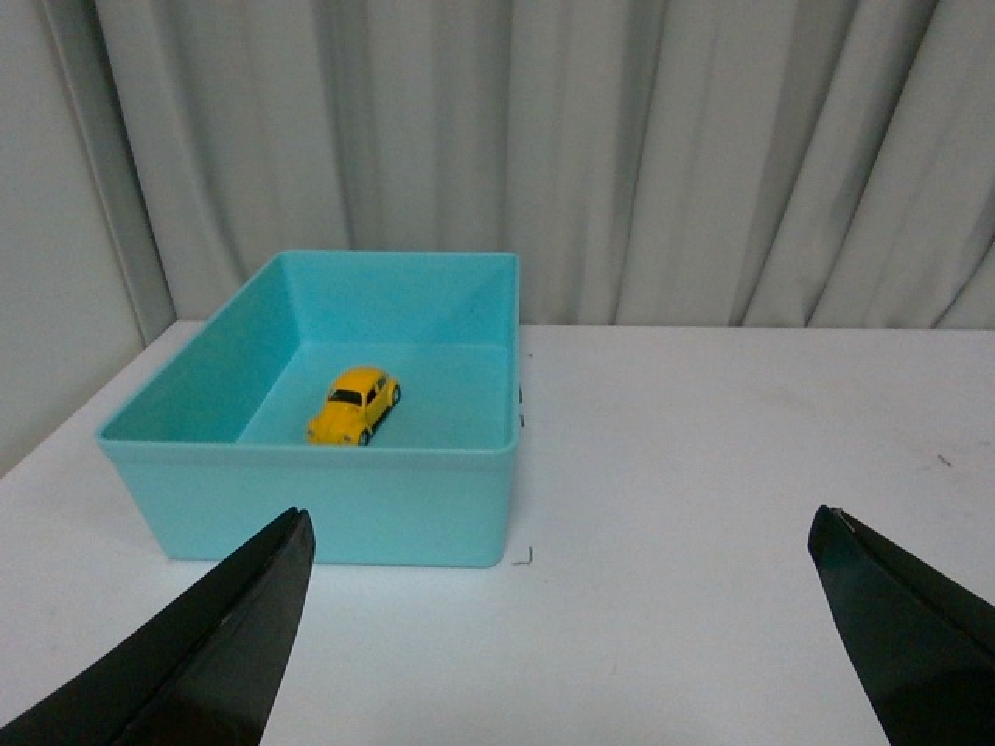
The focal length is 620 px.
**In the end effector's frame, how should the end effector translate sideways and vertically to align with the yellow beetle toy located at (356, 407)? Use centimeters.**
11.9 cm to the left, 19.4 cm down

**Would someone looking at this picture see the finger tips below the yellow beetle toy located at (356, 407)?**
yes

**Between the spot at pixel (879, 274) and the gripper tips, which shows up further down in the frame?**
the gripper tips

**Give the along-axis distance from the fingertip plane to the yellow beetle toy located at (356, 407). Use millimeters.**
338 mm

